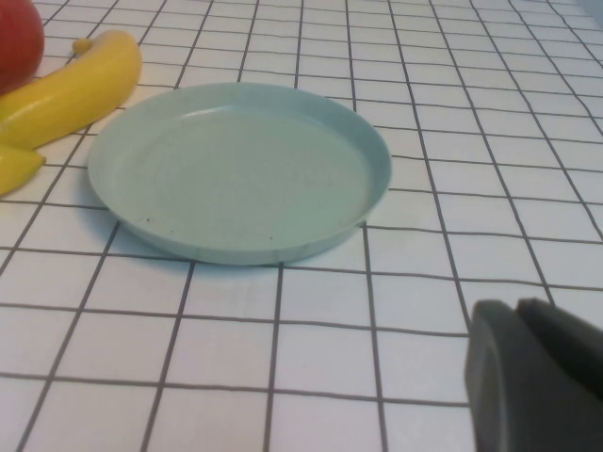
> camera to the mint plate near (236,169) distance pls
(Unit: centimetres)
38.1 cm
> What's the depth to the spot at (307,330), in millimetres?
287 mm
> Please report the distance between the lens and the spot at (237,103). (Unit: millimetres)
436 mm
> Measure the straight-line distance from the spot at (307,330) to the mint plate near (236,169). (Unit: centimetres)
13.9 cm
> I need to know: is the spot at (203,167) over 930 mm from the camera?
no
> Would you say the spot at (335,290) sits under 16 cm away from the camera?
no
